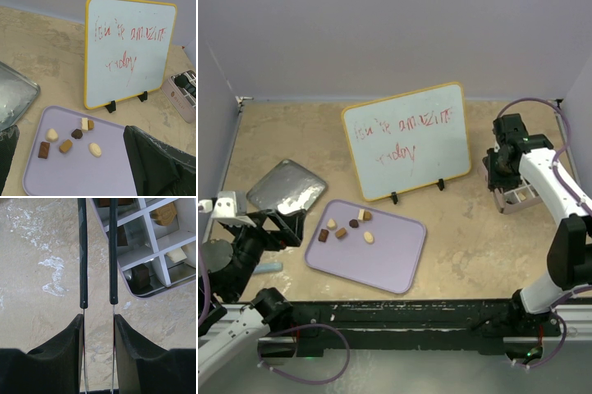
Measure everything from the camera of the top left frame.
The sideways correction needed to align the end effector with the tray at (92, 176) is 1.1 in to the right.
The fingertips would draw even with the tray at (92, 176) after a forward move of 2.5 in.
